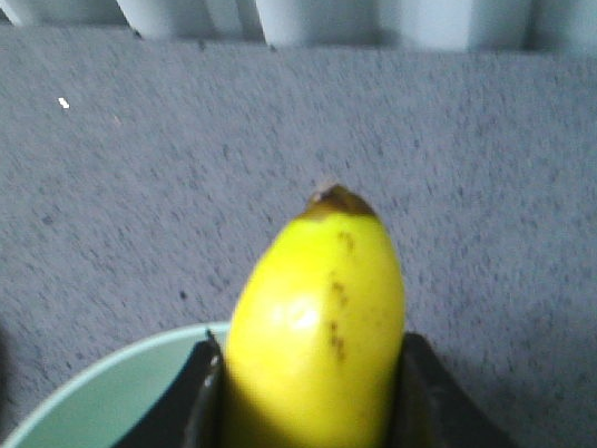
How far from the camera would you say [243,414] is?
83mm

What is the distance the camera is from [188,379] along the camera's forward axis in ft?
0.298

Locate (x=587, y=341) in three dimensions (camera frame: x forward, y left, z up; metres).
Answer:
(0.286, -0.149, -0.061)

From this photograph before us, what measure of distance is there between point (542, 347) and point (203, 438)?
25.6cm

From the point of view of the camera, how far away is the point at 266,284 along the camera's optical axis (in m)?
0.096

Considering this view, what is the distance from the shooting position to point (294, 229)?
0.331 feet

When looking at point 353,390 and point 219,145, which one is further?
point 219,145

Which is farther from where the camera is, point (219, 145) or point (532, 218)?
point (219, 145)

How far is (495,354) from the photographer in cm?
28.9

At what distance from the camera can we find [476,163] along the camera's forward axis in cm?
35.4

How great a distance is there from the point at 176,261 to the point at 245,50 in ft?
0.640

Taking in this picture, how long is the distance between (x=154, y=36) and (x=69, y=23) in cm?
9.4

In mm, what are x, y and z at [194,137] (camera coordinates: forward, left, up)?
(403, 77, 64)

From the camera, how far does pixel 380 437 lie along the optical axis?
0.253 feet

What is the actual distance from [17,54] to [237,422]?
0.516 m

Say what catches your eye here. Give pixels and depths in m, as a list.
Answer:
- banana (312,341): 0.088 m

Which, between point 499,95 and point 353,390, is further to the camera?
point 499,95

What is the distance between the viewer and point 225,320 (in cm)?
32.1
